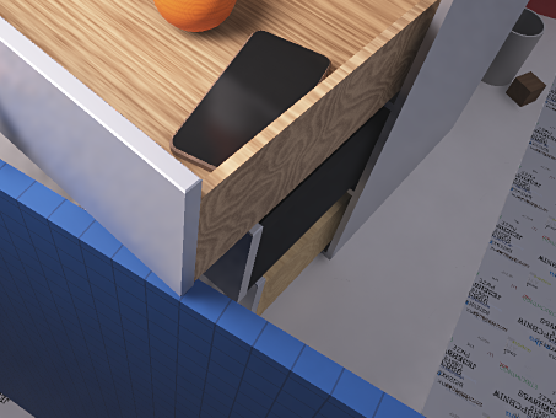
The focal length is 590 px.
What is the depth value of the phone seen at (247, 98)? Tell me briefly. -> Looks like 0.474 m.
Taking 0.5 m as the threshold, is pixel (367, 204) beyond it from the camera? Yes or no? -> Yes
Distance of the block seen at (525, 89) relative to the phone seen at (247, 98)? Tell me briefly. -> Approximately 0.599 m.
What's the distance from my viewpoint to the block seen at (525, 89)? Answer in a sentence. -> The depth is 0.913 m.
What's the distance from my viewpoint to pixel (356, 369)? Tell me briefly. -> Depth: 0.665 m.
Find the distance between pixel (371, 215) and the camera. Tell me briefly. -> Maybe 0.780 m.
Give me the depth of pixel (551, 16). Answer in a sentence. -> Pixel (551, 16) sits about 1.072 m away.
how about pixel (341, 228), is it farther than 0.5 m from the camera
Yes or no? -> Yes
